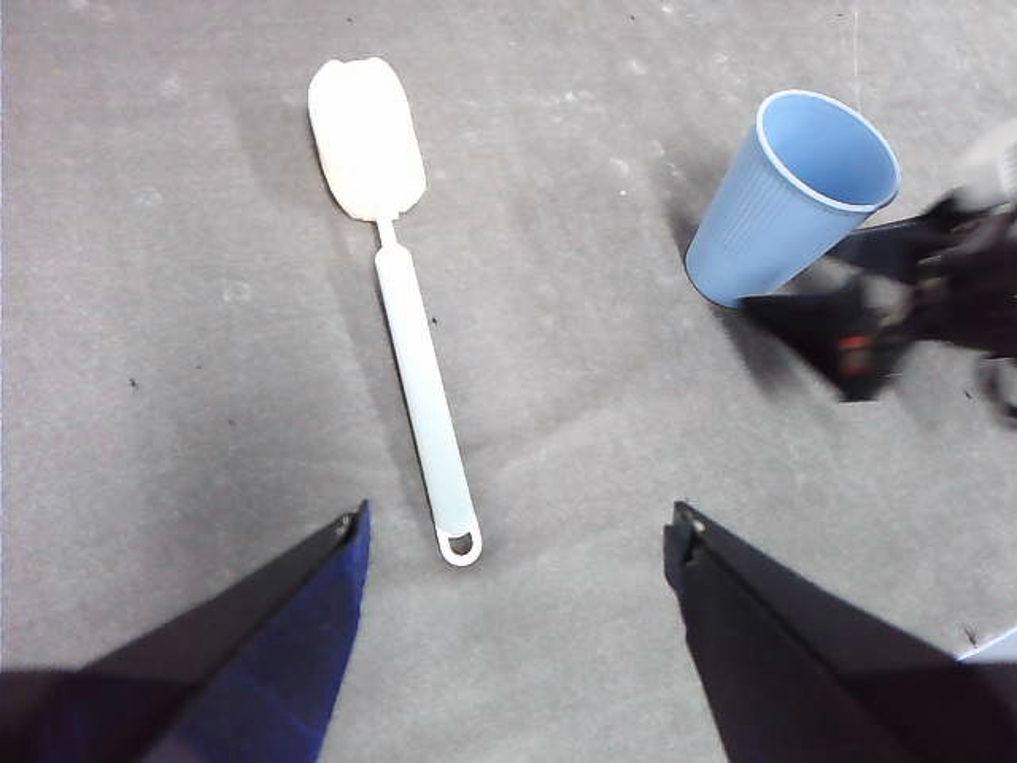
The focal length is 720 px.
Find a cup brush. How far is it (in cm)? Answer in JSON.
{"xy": [418, 358], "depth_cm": 35.0}
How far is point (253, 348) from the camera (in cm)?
35.4
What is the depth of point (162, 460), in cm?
31.7
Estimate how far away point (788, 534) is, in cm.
38.2
